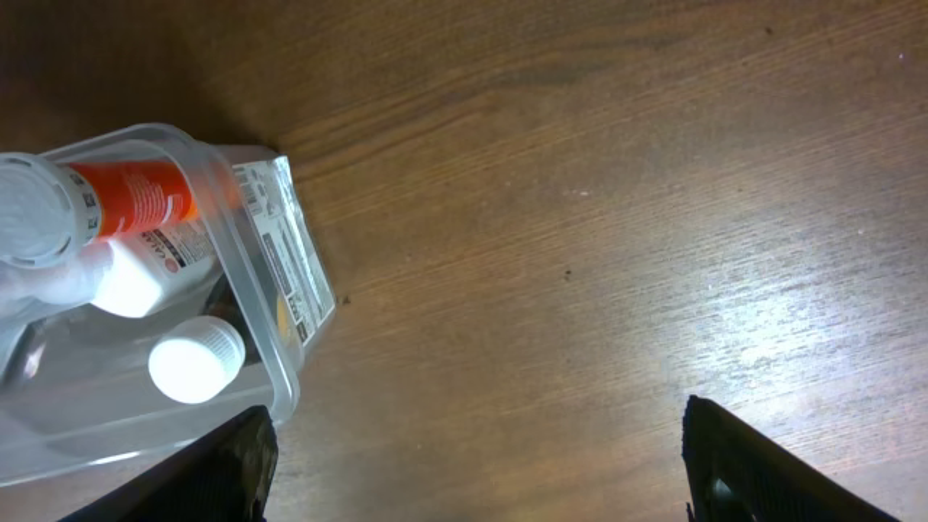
What's the spatial distance between the smaller white-capped bottle near (196,360) and the orange label near (118,218)?
A: 1.4 inches
B: 2.3 inches
Answer:
B
To pick up the smaller white-capped bottle, how wide is it across?
A: 1.0 inches
B: 1.4 inches
C: 0.7 inches
D: 2.0 inches
Answer:
B
please estimate depth for the smaller white-capped bottle
A: 3.6 inches
B: 7.0 inches
Answer:
B
Work out how far the orange label is from the camera's viewpoint.
A: 4.4 inches
B: 6.1 inches
Answer:
B
